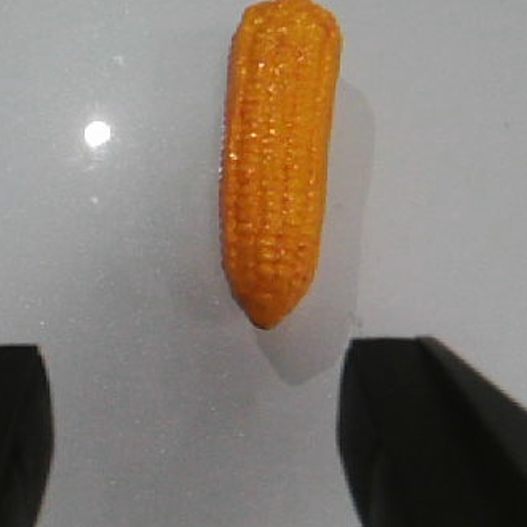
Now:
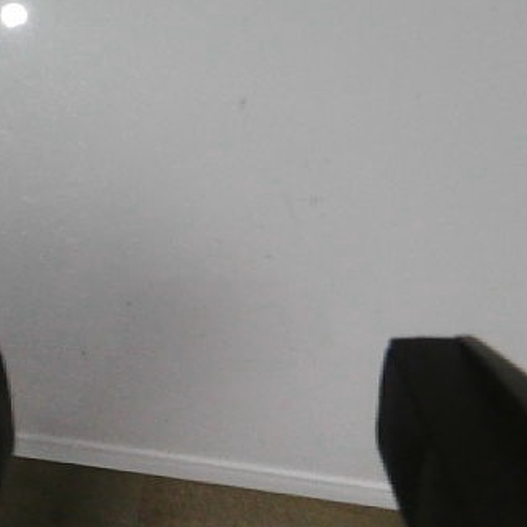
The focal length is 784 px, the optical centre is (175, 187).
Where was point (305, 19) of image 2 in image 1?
[416, 190]
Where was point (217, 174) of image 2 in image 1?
hidden
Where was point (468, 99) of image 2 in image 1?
out of view
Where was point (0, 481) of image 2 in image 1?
on the gripper
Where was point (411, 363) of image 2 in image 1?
on the gripper
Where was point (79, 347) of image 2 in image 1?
out of view
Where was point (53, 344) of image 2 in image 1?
out of view
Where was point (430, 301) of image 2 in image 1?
out of view
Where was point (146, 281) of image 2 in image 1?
out of view
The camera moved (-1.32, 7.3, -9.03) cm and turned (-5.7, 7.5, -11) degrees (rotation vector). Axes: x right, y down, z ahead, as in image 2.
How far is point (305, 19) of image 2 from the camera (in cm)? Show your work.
Same point in image 1: (416, 190)
Lens distortion: small
Without the rotation = (416, 190) rotated by (5.7, -7.5, 11) degrees = (311, 148)
Parallax in y = 148 - 19 = 129 px
Pixels from centre = 148 - 187 = -39 px
Depth = (focal length * move down - pixels from centre * move ahead) / parallax = (784 * 7.3 - (-39) * (-9.03)) / 129 = (5723.2 - 352.17) / 129 = 5371.03 / 129 = 41.6 cm
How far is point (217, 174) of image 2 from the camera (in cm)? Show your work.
Same point in image 1: hidden, so can't triangulate
Depth by eye: about 39.3 cm
